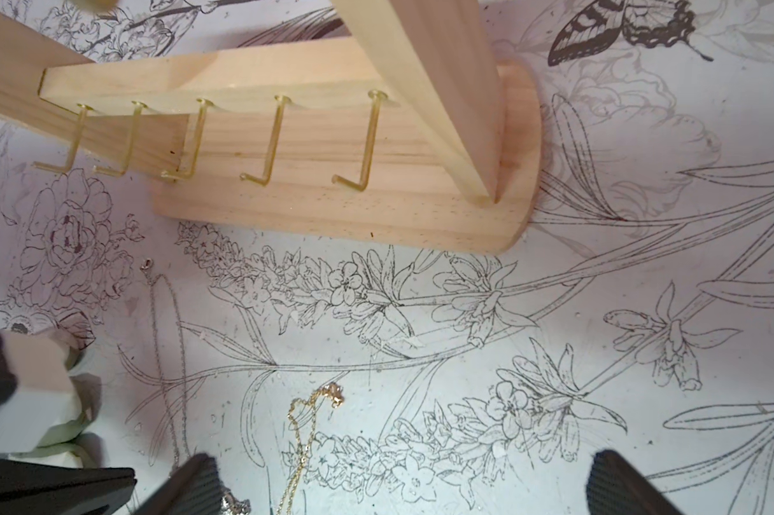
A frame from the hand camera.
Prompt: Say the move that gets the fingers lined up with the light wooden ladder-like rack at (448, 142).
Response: 1.4 centimeters right; 5.1 centimeters up

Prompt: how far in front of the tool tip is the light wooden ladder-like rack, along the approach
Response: 7.3 centimeters

